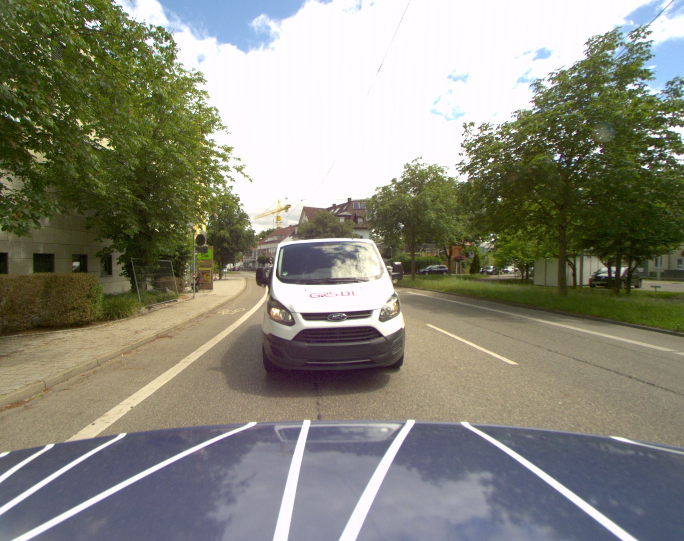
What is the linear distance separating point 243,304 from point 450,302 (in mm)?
8983

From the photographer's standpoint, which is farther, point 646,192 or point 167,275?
point 167,275

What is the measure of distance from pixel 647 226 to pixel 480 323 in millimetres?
5457

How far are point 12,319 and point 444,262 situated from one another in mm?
45971

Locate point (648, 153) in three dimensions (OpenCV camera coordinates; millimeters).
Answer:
(8780, -3394, 10002)

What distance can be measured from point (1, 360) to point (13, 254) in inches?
174

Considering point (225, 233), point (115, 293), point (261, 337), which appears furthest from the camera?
point (225, 233)

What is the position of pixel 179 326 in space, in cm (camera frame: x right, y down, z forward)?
(-475, 163, 848)

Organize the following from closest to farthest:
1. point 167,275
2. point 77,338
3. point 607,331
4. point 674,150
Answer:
point 77,338
point 607,331
point 674,150
point 167,275

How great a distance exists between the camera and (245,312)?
11.2m

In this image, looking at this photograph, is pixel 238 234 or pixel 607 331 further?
pixel 238 234

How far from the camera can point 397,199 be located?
936 inches

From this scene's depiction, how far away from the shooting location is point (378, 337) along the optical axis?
3615mm

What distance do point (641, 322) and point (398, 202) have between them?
13.6m

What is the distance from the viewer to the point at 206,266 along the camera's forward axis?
19.8 m

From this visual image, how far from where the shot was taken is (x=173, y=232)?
1162 cm

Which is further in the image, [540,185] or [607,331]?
[540,185]

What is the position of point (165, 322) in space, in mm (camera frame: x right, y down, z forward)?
(-5737, 1659, 9323)

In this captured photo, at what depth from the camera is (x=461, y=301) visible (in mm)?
14059

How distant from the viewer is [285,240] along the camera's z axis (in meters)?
73.0

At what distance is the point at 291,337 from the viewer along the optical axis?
346 centimetres

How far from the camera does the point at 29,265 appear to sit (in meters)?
8.24

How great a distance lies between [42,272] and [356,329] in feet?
36.7
